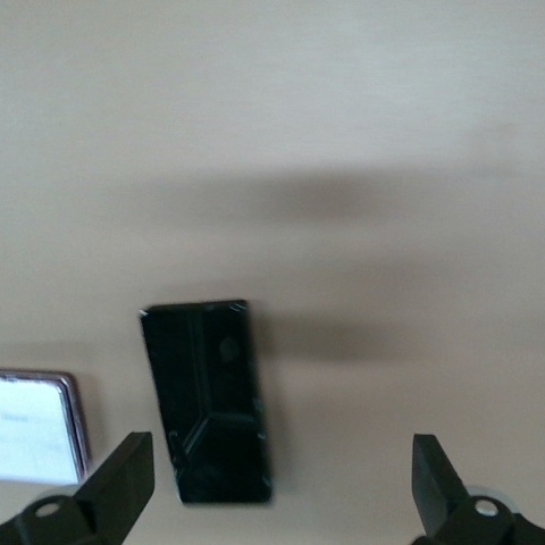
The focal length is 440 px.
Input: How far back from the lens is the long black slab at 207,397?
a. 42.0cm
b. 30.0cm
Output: b
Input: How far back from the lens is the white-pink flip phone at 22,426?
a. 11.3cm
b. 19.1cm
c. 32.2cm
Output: c
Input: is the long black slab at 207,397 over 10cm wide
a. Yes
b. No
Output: b
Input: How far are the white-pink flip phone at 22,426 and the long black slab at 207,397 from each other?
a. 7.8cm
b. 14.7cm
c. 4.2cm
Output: b
